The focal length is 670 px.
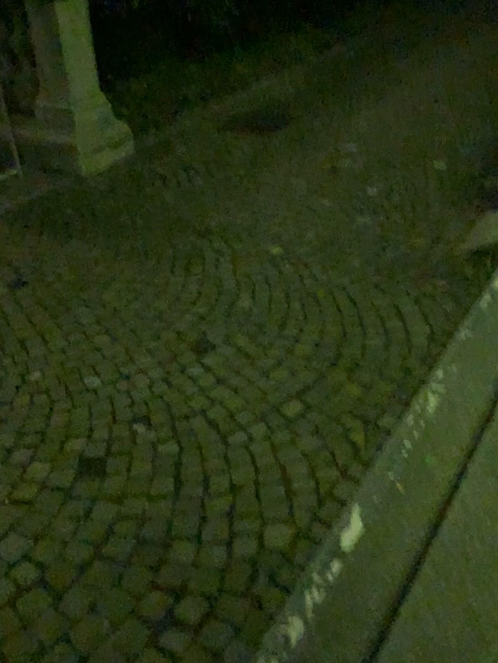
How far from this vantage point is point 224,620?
1997 millimetres

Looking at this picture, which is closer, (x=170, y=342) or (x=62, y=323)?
(x=170, y=342)

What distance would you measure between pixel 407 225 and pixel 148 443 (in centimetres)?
235

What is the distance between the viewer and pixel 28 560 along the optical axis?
2.25 meters

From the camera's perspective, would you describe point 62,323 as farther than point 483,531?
Yes

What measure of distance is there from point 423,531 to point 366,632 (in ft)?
1.30

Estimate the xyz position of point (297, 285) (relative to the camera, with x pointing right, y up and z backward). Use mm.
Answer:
(264, 253, -3650)

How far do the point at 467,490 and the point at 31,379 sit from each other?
1.96m

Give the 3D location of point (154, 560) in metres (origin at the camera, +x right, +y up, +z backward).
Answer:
(-0.30, -0.74, -2.21)

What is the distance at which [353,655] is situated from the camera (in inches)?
68.9

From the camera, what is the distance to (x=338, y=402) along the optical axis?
111 inches

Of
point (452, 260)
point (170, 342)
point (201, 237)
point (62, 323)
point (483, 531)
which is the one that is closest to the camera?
point (483, 531)

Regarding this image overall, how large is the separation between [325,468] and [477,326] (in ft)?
3.72

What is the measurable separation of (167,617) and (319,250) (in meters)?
2.44

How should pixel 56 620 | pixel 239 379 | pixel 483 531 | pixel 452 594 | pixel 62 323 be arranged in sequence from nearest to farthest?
pixel 452 594 → pixel 483 531 → pixel 56 620 → pixel 239 379 → pixel 62 323

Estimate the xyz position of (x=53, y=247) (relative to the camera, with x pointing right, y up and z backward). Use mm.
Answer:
(-1243, 536, -4264)

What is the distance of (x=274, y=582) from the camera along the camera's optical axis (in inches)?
81.7

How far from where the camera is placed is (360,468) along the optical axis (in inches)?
95.6

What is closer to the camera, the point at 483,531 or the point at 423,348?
the point at 483,531

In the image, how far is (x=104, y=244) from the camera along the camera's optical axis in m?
4.22

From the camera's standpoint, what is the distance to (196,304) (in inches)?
140

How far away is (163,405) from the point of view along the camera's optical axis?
9.45ft

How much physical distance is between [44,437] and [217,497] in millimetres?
813
